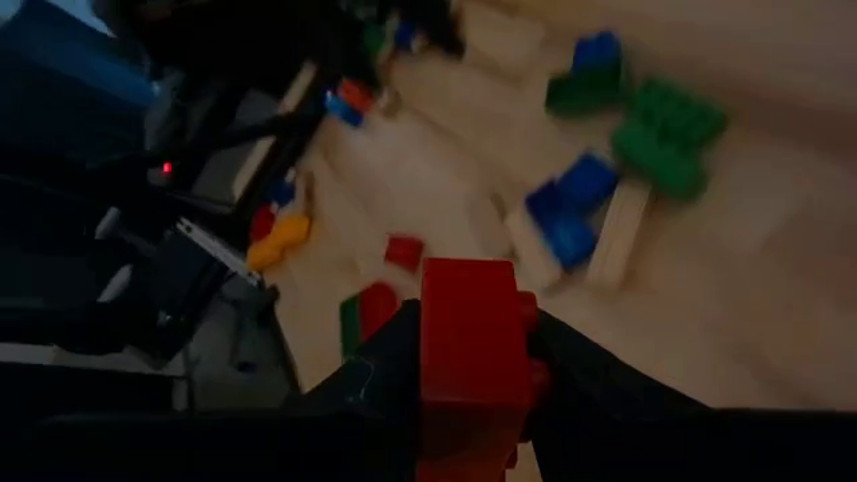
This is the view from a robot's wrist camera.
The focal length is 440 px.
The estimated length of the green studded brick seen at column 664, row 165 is 6.8 centimetres.
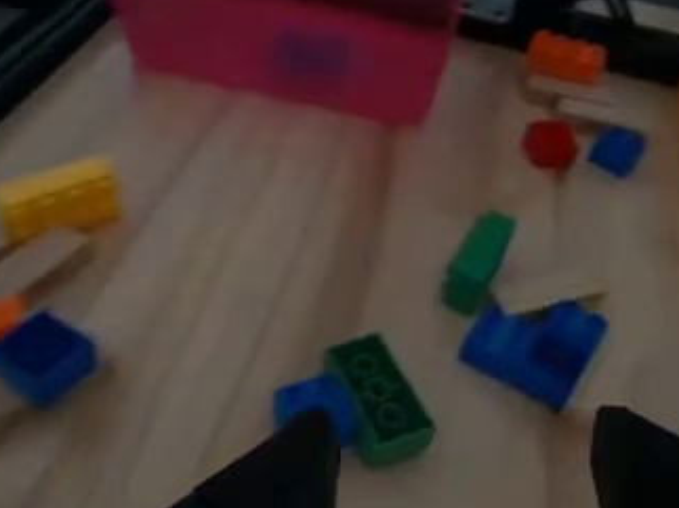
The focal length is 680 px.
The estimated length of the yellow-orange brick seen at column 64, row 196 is 6.3 centimetres.
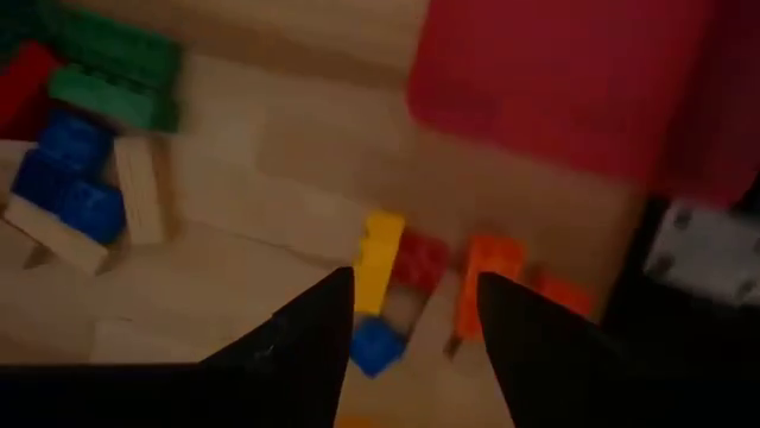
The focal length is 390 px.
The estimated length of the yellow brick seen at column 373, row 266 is 6.6 centimetres.
